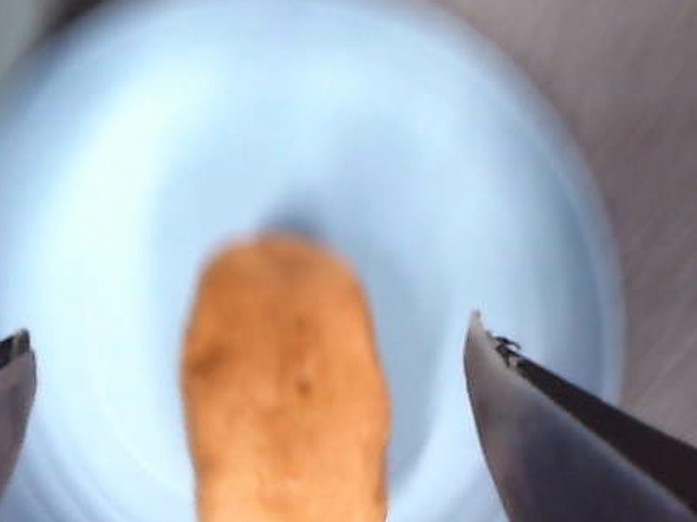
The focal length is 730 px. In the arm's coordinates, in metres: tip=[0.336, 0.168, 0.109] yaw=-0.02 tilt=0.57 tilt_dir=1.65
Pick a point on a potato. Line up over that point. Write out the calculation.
Potato: pixel (285, 408)
Spot straight below the gripper: (262, 352)
Error right in the image: about 0.006 m
Error up in the image: about -0.013 m
Image right, in the arm's axes = (cos(yaw), sin(yaw)) = (cos(-0.02), sin(-0.02)) = (1.000, -0.020)
Image up, in the arm's axes = (-sin(yaw), cos(yaw)) = (0.020, 1.000)
Move = error right * image right + error up * image up = 0.006 * (1.000, -0.020) + (-0.013) * (0.020, 1.000) = (0.006, -0.013) m
Target = tip + move = (0.336, 0.168) + (0.006, -0.013) = (0.342, 0.155) m
Length of the move = sqrt(0.006^2 + (-0.013)^2) = 0.014 m
Lined up already (within 0.02 m)? 0.014 < 0.02, so yes
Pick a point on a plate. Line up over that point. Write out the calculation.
Plate: pixel (129, 230)
Spot straight below the gripper: (262, 352)
Error right in the image: about -0.045 m
Error up in the image: about 0.038 m
Image right, in the arm's axes = (cos(yaw), sin(yaw)) = (cos(-0.02), sin(-0.02)) = (1.000, -0.020)
Image up, in the arm's axes = (-sin(yaw), cos(yaw)) = (0.020, 1.000)
Move = error right * image right + error up * image up = -0.045 * (1.000, -0.020) + 0.038 * (0.020, 1.000) = (-0.044, 0.039) m
Target = tip + move = (0.336, 0.168) + (-0.044, 0.039) = (0.292, 0.207) m
Length of the move = sqrt((-0.044)^2 + 0.039^2) = 0.059 m
Lined up already (within 0.02 m)? 0.059 >= 0.02, so no
